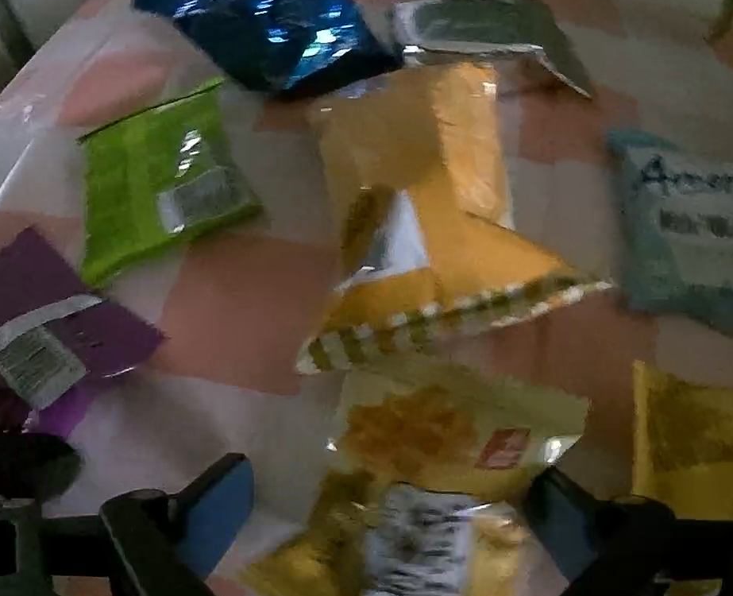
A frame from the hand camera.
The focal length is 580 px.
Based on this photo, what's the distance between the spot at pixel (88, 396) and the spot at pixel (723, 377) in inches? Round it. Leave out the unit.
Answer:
8
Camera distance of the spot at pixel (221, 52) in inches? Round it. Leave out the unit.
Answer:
9
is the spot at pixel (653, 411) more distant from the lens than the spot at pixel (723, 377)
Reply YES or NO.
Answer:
NO
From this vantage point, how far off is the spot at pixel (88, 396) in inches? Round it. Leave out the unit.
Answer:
7
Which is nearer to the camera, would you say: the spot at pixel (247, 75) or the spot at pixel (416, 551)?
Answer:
spot at pixel (416, 551)
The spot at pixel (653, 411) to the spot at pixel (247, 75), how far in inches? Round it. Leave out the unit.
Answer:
8
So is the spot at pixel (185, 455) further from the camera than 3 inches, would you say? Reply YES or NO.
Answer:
YES
